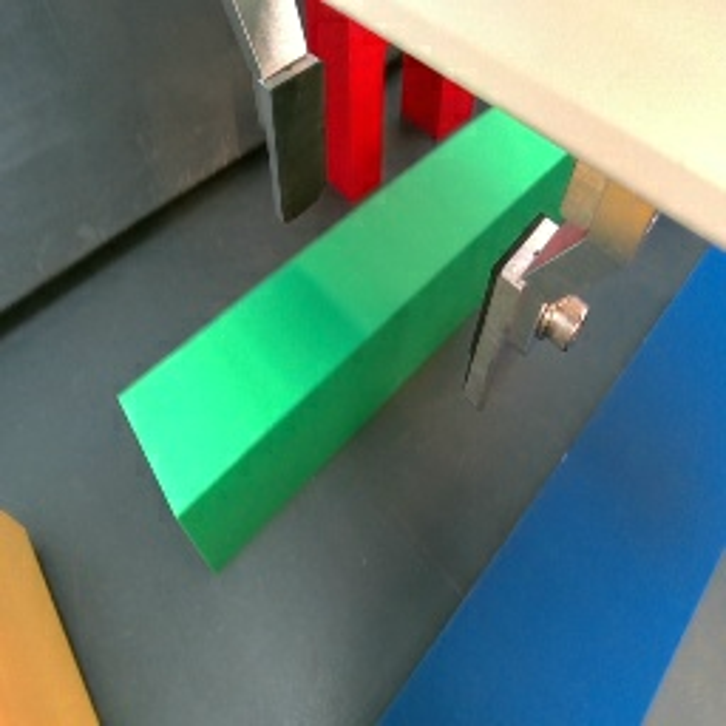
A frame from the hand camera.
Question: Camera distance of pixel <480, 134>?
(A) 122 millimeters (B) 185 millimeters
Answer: B

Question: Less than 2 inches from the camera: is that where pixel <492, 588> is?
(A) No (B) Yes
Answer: A

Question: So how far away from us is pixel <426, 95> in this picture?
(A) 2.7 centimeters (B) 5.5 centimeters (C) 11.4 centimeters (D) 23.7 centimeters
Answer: D

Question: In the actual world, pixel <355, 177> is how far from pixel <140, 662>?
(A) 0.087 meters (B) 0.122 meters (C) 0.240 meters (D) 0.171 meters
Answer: D

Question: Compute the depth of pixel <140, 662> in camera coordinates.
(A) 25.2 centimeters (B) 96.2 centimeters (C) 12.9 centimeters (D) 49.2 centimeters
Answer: C

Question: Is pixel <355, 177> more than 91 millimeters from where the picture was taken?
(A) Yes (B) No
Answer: A

